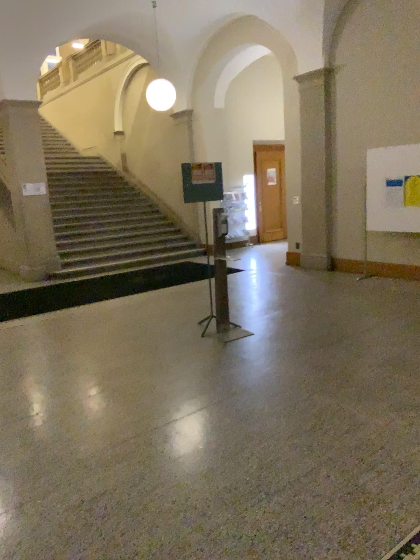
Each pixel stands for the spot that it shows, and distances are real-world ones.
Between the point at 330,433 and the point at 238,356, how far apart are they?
4.81 feet

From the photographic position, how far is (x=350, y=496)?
2.29 meters

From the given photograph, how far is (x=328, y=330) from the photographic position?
15.5 feet

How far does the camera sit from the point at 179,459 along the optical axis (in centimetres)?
269

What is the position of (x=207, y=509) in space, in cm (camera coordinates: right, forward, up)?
(-1, 227, -115)

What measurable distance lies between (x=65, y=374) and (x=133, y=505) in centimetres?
196

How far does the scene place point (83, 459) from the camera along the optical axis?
2742 mm

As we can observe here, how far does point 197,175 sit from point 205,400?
2.36 meters

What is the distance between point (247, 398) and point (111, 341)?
1.96 meters

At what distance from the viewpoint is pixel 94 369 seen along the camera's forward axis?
4129 millimetres

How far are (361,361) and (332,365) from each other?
0.26 metres

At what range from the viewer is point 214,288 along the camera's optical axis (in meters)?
4.97

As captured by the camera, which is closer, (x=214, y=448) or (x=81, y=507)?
(x=81, y=507)

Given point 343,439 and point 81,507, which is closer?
point 81,507

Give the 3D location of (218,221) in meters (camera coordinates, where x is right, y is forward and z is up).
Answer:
(0.10, 4.85, 0.55)

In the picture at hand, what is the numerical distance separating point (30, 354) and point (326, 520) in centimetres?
342

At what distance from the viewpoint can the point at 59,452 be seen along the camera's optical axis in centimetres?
283

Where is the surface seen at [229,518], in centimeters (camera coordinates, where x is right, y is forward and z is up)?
(10, 220, -115)

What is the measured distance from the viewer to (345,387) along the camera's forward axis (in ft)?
11.4

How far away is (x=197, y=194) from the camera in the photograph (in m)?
4.79
